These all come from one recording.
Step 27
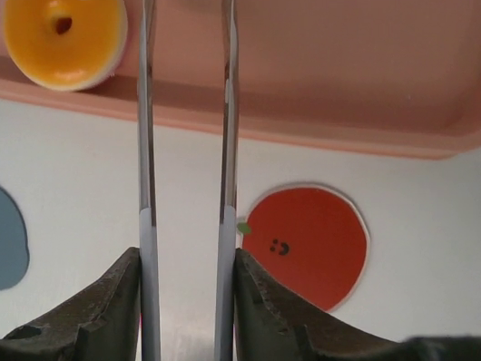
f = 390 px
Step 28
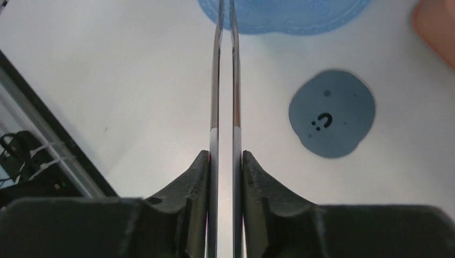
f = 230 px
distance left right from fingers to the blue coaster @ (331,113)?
0.108 meters to the right
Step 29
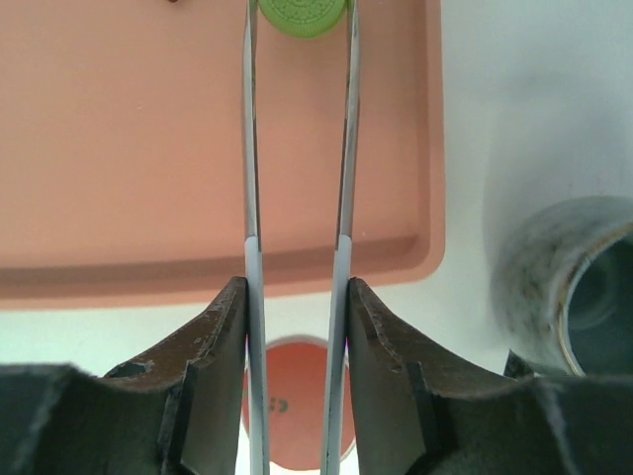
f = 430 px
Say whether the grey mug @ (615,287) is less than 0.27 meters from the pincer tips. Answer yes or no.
yes
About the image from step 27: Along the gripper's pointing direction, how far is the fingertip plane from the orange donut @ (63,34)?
0.124 meters
